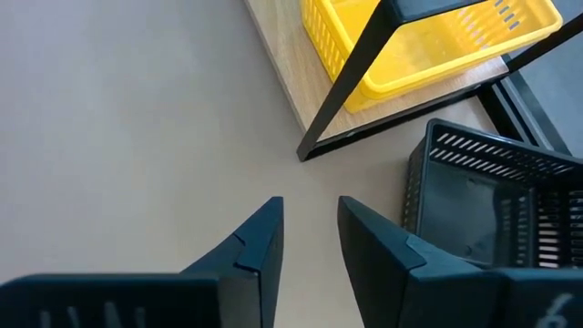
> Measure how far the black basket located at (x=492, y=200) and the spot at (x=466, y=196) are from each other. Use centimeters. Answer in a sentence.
Going straight from the black basket located at (x=492, y=200) to the spot at (x=466, y=196) covers 2.6 centimeters.
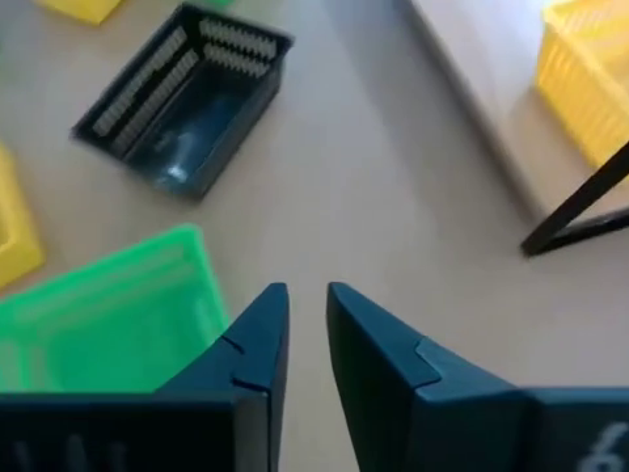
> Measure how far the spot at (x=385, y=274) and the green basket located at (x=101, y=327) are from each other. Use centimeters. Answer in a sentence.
Going straight from the spot at (x=385, y=274) to the green basket located at (x=101, y=327) covers 20.9 centimeters.
